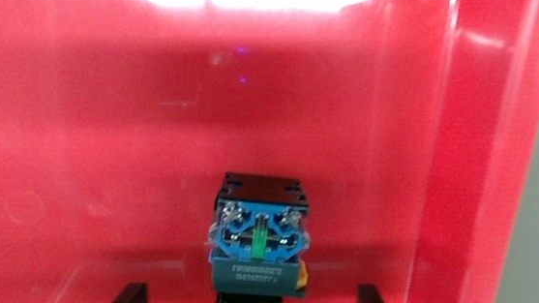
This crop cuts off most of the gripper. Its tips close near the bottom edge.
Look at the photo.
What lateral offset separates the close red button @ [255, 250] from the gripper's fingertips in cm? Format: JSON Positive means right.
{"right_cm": 0.3}

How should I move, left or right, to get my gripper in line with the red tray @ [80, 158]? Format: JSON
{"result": "left"}

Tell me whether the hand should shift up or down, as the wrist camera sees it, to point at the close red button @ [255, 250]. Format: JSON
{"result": "up"}

